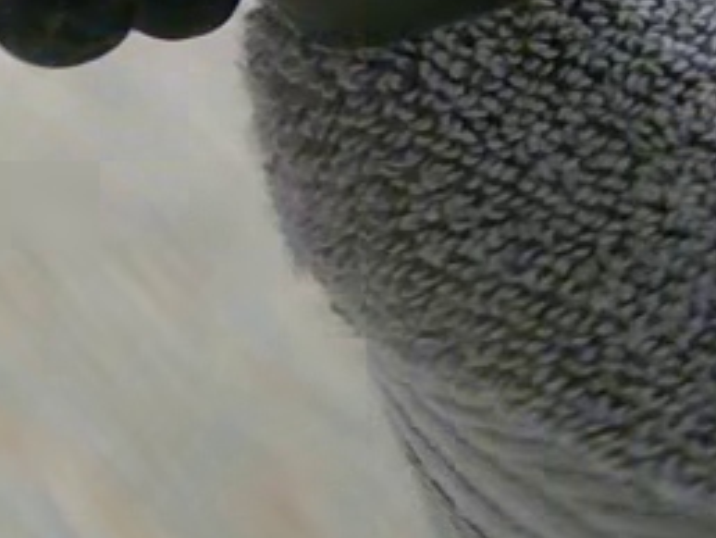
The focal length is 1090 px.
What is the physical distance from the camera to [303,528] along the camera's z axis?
1.361ft

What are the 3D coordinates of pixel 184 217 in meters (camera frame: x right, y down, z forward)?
(-0.069, -0.020, 0.428)

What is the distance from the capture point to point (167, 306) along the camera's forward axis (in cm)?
42.1

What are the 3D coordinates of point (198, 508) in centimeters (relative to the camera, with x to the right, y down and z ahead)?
(-5.9, 8.7, 41.0)

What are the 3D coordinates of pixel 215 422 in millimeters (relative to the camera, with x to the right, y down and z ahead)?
(-54, 57, 416)

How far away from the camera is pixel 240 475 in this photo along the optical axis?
1.358 feet

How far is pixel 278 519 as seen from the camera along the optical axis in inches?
16.28

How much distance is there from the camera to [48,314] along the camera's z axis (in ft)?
1.358

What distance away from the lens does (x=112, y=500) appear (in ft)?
1.330

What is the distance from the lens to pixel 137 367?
1.362ft

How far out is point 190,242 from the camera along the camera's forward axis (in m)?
0.427

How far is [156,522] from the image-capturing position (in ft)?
1.333
